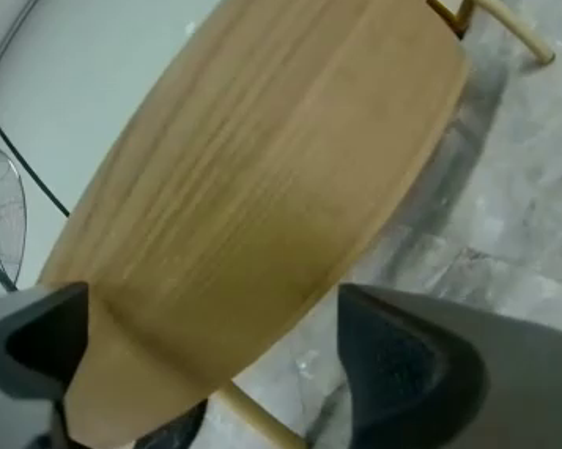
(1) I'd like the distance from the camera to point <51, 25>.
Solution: About 756 millimetres.
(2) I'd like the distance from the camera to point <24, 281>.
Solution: About 1087 millimetres.
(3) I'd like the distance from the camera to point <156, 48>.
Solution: About 962 millimetres.
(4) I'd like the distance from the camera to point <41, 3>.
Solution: About 676 millimetres.
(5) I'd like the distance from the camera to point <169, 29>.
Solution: About 949 millimetres.
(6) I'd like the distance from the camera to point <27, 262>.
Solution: About 1072 millimetres.
